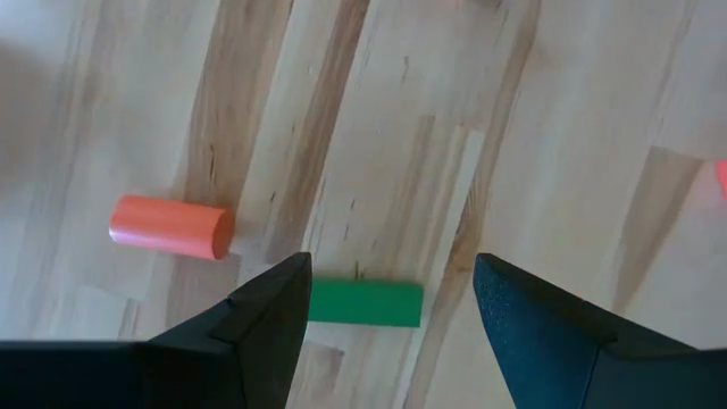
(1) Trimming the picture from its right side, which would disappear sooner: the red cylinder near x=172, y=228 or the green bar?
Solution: the green bar
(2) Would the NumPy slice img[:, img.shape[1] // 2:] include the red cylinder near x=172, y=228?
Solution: no
